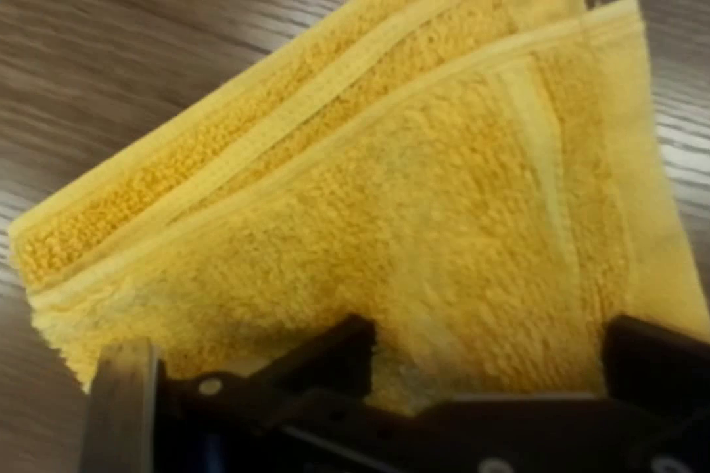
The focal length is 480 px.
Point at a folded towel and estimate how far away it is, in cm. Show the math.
Position in the image: (467, 216)
Endpoints: (9, 244), (667, 178)
Apparent size = √((667 − 9)² + (244 − 178)²) = 661 px
Physical size ≈ 18.3 cm
Distance from the camera = focal length × physical size / apparent size = 480 × 18.3 / 661 = 13.3 cm
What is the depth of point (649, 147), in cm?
13.1
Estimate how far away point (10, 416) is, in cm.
14.1
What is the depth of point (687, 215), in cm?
13.4
